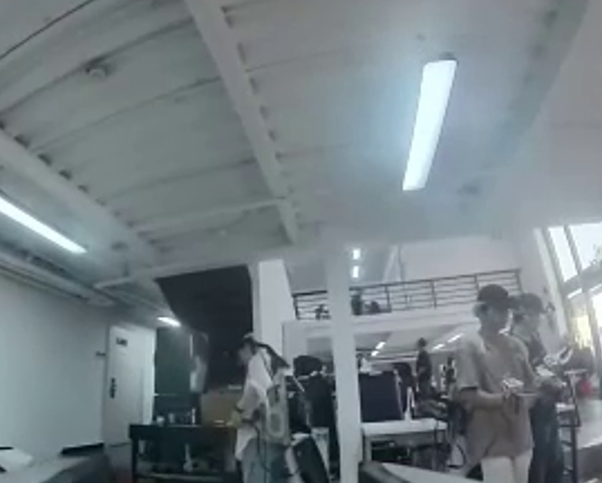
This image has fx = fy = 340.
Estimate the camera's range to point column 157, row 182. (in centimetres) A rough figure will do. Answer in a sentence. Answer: In this image, the depth of point column 157, row 182 is roughly 269 centimetres.
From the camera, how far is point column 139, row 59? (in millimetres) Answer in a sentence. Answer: Point column 139, row 59 lies at roughly 1680 millimetres from the camera.
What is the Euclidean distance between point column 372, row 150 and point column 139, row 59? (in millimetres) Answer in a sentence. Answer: The distance of point column 372, row 150 from point column 139, row 59 is about 1777 millimetres.
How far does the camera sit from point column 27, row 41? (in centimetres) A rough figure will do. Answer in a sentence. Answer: From the lens, point column 27, row 41 is about 135 centimetres away.
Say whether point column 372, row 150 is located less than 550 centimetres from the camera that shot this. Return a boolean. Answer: True
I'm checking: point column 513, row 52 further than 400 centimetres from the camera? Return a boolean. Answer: False
